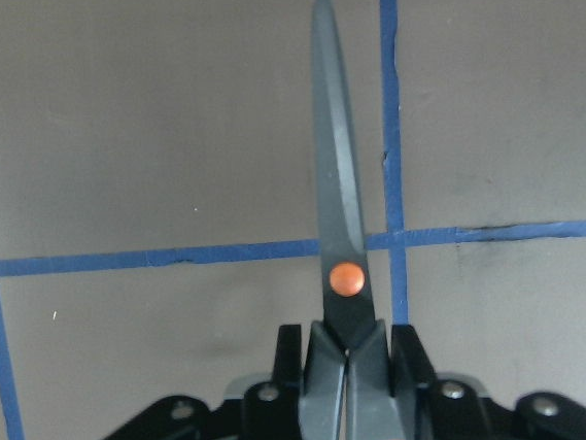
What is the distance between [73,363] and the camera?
0.953 feet

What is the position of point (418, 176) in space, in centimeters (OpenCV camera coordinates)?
(7.4, -2.5, 27.7)

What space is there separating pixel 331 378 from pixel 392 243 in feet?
0.48

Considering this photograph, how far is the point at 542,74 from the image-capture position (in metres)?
0.27

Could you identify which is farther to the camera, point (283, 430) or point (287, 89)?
point (287, 89)

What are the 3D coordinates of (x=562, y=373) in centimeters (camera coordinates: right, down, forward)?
(17.0, 9.7, 29.5)

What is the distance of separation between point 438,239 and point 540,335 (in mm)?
90

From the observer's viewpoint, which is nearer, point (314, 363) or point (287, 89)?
point (314, 363)

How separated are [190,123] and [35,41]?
0.09 meters

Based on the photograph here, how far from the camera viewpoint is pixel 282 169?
0.27 meters

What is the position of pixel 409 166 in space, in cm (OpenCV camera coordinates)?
(6.8, -3.1, 27.6)

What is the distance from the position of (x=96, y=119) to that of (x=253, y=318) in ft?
0.48

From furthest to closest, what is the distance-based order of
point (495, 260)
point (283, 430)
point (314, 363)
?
point (495, 260) → point (314, 363) → point (283, 430)

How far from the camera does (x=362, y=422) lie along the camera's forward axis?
149 mm

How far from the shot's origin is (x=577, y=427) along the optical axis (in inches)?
3.84

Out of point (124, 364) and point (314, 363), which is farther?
point (124, 364)

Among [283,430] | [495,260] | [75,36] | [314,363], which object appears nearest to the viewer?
[283,430]

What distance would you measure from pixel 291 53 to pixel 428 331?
0.18 meters

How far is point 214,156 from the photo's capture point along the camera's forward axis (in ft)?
0.90

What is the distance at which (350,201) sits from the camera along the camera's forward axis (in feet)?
0.47

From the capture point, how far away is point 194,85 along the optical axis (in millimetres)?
267

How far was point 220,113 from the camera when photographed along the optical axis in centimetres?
27.0

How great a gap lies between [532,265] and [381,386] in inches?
7.23
